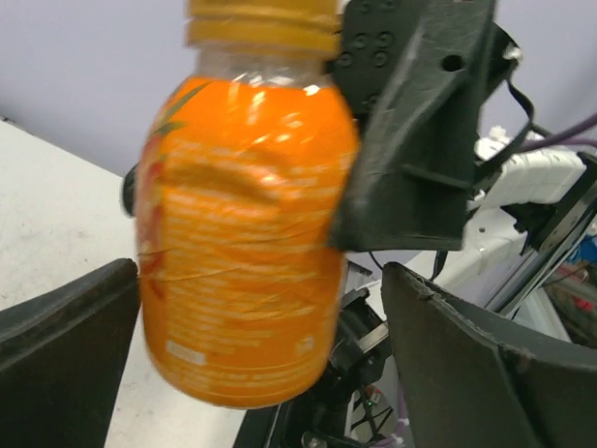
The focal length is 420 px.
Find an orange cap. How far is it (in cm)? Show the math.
Location: (264, 14)
Edges: (191, 20), (338, 20)
Span in the image = 338 − 191 = 147 px
Real span ≈ 3.6 cm
Depth = focal length × real span / span in the image = 420 × 3.6 / 147 = 10.3 cm
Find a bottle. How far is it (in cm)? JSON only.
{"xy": [250, 147], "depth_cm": 9.6}
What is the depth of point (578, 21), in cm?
59.2
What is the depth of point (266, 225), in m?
0.10
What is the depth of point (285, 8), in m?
0.10
